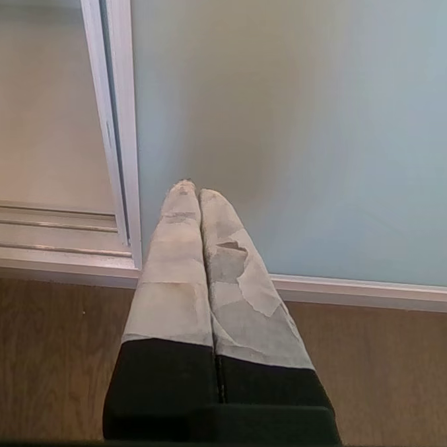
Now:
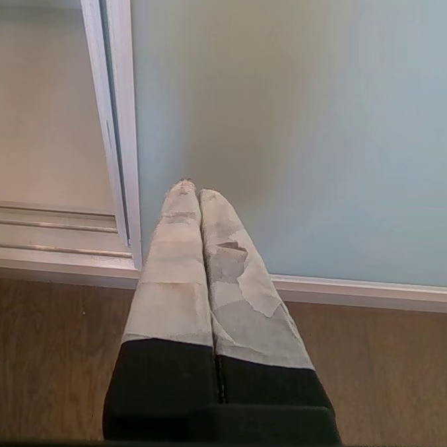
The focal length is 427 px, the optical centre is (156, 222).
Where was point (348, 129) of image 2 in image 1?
[349, 128]
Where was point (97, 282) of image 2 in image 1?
[97, 281]
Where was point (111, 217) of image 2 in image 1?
[112, 217]
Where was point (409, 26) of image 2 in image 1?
[410, 26]
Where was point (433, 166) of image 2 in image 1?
[434, 166]
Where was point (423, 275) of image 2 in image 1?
[424, 275]
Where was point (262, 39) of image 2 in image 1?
[263, 38]
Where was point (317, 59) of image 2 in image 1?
[318, 58]
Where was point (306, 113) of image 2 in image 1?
[307, 112]
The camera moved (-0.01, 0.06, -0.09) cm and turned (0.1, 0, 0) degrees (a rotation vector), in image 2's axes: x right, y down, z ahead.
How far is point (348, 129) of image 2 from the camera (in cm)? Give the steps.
Same point in image 1: (349, 128)
Lens distortion: small
Without the rotation = (349, 128) rotated by (-0.1, 0, 0) degrees = (349, 129)
Parallax in x = 349 - 348 = 1 px, too small to triangulate
Depth ~ 34.7 cm
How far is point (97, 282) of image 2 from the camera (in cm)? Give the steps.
Same point in image 1: (97, 281)
Lens distortion: small
Without the rotation = (97, 281) rotated by (-0.1, 0, 0) degrees = (97, 282)
Parallax in x = 97 - 97 = 0 px, too small to triangulate
Depth ~ 72.6 cm
